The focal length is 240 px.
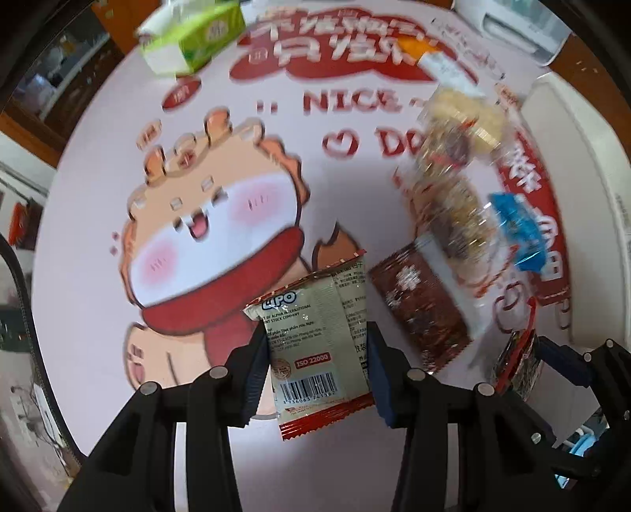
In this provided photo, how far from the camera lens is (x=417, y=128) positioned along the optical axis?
0.590ft

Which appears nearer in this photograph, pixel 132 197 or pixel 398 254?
pixel 398 254

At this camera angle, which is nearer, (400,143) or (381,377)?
(381,377)

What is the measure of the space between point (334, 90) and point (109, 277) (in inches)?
11.22

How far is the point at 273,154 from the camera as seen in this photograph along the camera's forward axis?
0.180 meters

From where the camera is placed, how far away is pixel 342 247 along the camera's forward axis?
0.536 ft

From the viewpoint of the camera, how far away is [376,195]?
0.169 metres

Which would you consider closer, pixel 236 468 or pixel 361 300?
pixel 361 300

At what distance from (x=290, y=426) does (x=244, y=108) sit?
25.8cm

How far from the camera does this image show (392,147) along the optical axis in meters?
0.176

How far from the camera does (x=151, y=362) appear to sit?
0.155 m

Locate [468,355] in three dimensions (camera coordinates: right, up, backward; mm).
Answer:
(114, -65, -144)

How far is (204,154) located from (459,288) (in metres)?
0.233

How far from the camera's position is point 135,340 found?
159 millimetres

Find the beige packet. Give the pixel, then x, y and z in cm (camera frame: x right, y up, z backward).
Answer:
(320,347), at (0.3, -3.6, -10.7)

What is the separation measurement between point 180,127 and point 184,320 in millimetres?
197

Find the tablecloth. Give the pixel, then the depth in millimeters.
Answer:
(351,103), 188 millimeters

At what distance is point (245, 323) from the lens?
15.8 centimetres

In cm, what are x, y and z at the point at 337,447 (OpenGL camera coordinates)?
(1.7, -12.9, -13.8)
